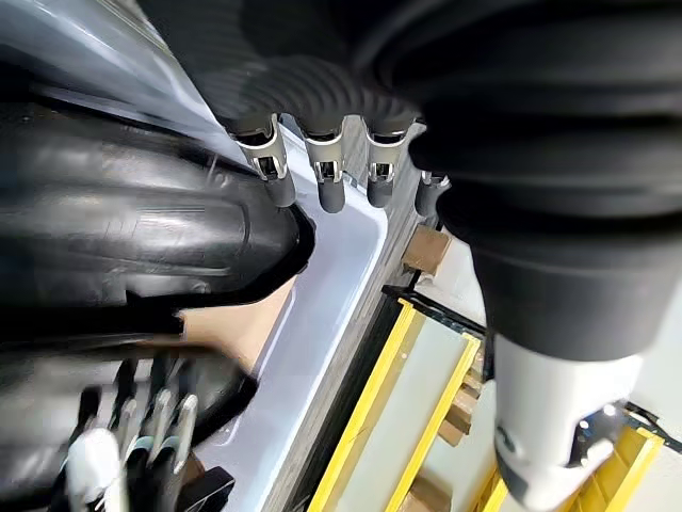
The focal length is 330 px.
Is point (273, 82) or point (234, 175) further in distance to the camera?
point (234, 175)

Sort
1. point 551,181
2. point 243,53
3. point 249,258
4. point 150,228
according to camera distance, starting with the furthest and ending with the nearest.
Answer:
point 249,258 → point 150,228 → point 243,53 → point 551,181

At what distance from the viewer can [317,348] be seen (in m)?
0.403

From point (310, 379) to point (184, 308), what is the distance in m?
0.180

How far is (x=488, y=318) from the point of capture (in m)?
0.072

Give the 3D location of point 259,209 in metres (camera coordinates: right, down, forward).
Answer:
(-0.081, -0.060, 0.304)

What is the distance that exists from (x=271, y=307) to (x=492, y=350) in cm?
32.3

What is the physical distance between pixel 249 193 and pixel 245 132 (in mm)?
184

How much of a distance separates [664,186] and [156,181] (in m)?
0.269

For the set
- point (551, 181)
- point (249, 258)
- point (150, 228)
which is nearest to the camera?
point (551, 181)

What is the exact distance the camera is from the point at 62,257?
0.686ft

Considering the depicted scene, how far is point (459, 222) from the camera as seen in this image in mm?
66

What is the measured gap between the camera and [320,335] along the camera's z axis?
0.403 meters

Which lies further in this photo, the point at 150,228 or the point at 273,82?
the point at 150,228

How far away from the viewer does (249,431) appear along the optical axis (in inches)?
16.46

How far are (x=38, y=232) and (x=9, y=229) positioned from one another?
0.043 feet

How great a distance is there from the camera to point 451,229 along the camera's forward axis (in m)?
0.070

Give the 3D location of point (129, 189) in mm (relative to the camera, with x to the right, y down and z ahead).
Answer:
(-148, -58, 227)

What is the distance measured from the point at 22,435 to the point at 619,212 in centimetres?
32.7

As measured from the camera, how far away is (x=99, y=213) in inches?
8.59

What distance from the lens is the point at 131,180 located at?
0.227 meters

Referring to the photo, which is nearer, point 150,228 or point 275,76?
point 275,76

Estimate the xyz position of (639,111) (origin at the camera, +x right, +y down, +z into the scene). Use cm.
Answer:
(3.7, -2.1, 4.3)
